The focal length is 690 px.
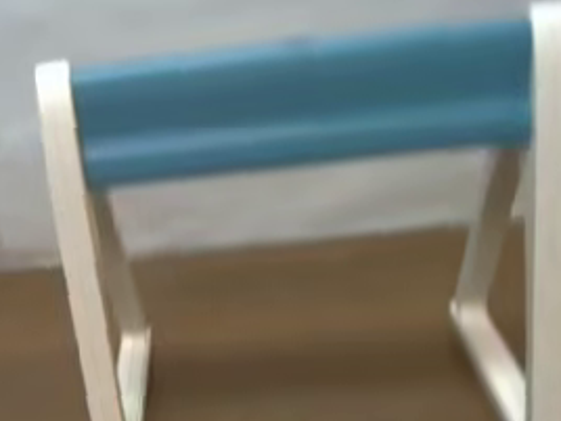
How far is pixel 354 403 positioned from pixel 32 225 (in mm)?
377

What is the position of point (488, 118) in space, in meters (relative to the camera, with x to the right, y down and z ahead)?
(0.112, -0.050, 0.402)

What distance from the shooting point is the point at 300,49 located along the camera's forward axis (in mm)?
389

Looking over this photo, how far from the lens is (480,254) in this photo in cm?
53.4

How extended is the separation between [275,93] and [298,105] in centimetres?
1.5

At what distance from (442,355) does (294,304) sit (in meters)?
0.14

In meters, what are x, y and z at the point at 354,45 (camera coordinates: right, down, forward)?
(0.039, -0.090, 0.390)

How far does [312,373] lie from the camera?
54.8 cm

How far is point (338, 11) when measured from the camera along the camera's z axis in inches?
24.92

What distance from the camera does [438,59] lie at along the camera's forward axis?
1.287ft

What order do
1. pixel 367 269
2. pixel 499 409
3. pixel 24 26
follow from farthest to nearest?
1. pixel 367 269
2. pixel 24 26
3. pixel 499 409

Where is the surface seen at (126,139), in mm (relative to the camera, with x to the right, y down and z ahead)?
(-90, -42, 394)

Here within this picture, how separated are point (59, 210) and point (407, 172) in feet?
1.34

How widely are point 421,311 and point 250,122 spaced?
289 millimetres

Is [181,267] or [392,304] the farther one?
[181,267]

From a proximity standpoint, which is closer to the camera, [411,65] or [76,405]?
[411,65]

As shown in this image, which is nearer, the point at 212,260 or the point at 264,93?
the point at 264,93

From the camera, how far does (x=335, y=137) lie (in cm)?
40.1

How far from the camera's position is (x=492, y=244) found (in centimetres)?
52.5

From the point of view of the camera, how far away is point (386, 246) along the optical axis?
2.308 ft

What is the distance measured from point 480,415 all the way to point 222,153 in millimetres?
272

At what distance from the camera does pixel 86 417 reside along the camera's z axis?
0.51m

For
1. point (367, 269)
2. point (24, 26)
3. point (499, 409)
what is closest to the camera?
point (499, 409)
